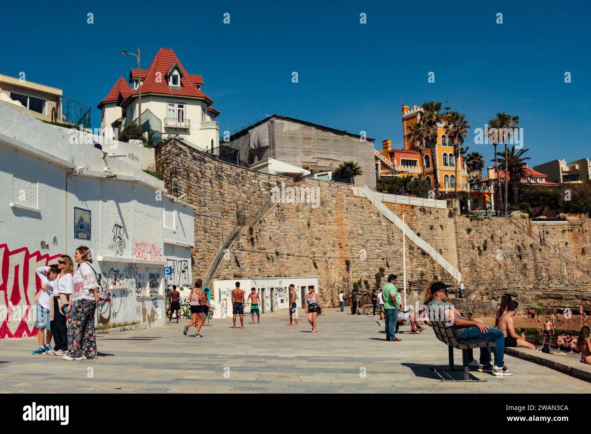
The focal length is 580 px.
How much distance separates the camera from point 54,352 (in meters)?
10.5

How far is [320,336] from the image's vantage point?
17.1 metres

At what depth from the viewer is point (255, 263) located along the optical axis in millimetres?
39562

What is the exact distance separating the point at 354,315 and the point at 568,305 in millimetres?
27161

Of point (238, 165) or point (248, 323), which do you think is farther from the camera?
point (238, 165)

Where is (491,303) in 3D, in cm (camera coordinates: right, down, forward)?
(1519, 670, 4500)

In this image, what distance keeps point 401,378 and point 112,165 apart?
16.0m

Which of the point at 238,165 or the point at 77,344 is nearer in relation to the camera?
the point at 77,344

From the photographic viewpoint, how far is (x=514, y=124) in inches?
2753

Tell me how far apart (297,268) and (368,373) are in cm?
3495

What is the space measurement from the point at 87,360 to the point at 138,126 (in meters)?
32.1

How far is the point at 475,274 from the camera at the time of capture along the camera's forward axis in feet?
189

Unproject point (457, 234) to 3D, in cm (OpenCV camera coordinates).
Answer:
(1570, 166, 5647)

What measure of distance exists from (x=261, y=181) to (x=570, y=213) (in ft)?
160

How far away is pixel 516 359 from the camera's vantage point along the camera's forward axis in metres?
10.5

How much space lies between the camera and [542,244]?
205 ft

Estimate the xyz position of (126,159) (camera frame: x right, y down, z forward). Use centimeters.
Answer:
(-895, -306, 3072)

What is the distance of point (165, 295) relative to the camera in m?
27.3

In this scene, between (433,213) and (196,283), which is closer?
(196,283)

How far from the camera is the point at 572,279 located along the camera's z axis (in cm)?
6275

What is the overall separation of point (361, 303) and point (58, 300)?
3301 centimetres
